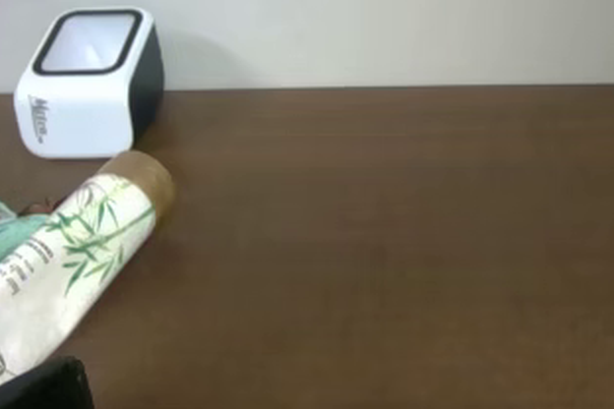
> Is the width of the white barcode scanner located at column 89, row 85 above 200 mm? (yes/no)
No.
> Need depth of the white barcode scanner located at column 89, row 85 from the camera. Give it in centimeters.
49.1
